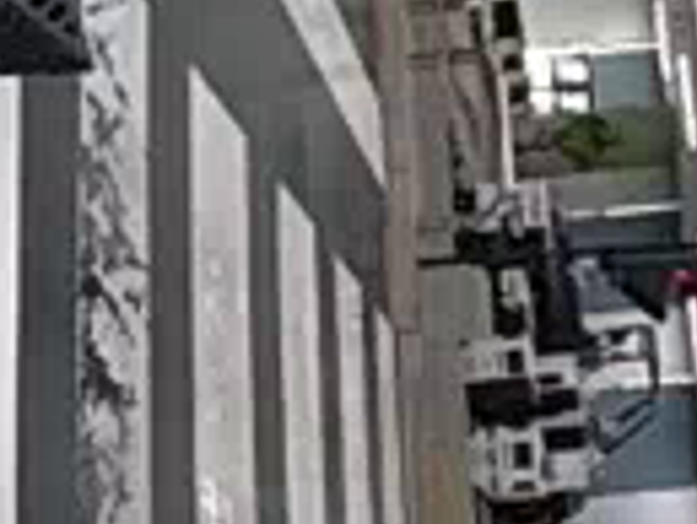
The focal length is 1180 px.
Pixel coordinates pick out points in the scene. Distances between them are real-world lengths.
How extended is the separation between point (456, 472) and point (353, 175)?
8.481 ft

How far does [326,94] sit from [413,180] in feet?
5.49

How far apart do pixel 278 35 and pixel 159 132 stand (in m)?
1.55

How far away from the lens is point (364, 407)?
221.04 inches

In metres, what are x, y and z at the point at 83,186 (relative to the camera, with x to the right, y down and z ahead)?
(-0.578, -0.163, 2.741)

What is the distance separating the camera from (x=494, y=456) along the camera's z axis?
9179 mm

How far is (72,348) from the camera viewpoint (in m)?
2.58

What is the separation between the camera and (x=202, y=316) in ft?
11.29

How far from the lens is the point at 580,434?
391.00 inches

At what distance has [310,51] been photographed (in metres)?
5.30

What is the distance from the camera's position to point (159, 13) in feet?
11.17

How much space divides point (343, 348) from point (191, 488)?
2139mm

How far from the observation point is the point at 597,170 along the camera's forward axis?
12721mm

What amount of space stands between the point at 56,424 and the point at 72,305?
0.917ft

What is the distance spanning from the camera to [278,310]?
424.8 cm

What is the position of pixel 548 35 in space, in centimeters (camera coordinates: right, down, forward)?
(223.6, -249.8, 1301.5)

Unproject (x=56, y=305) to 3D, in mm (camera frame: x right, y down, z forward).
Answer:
(-594, 95, 2535)
